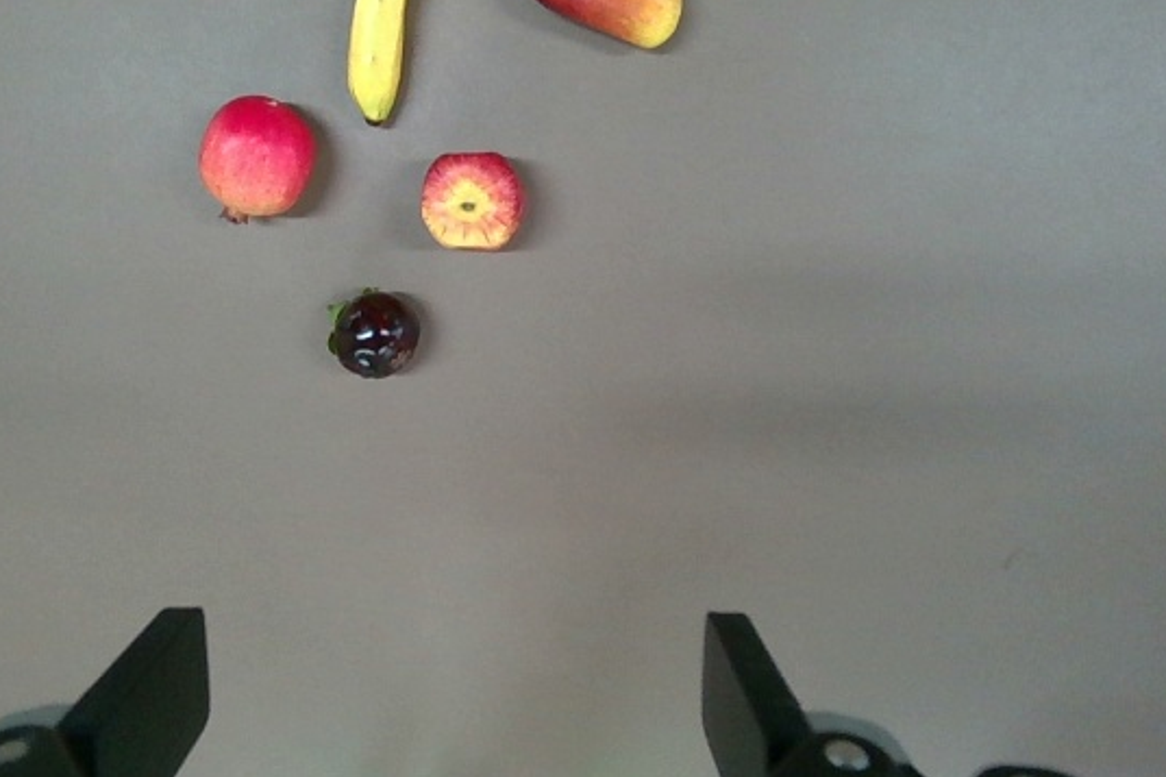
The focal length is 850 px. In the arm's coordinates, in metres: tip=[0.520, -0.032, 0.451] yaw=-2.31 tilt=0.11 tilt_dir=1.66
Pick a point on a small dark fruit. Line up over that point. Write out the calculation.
Small dark fruit: at (373, 340)
Spot straight below the gripper: (539, 317)
Offset right in the image: about -0.112 m
Offset up in the image: about -0.008 m
Image right, in the arm's axes = (cos(yaw), sin(yaw)) = (cos(-2.31), sin(-2.31)) = (-0.674, -0.739)
Image up, in the arm's axes = (-sin(yaw), cos(yaw)) = (0.739, -0.674)
Move = offset right * image right + offset up * image up = -0.112 * (-0.674, -0.739) + (-0.008) * (0.739, -0.674) = (0.070, 0.088) m
Goal = tip + move = (0.520, -0.032) + (0.070, 0.088) = (0.590, 0.056) m
Length of the move = sqrt(0.070^2 + 0.088^2) = 0.112 m
Lined up to begin with (within 0.02 m)? 0.112 >= 0.02, so no
